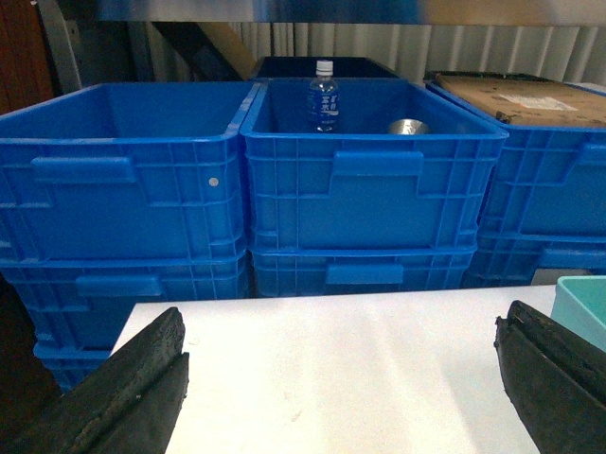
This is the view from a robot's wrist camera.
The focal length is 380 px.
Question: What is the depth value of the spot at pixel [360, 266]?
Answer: Depth: 0.515 m.

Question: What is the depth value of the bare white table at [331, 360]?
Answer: Depth: 0.419 m.

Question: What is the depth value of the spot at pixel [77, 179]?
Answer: Depth: 0.411 m.

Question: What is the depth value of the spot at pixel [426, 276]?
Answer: Depth: 0.536 m.

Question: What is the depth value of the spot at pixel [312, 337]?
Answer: Depth: 0.448 m.

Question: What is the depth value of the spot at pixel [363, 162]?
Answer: Depth: 0.432 m.

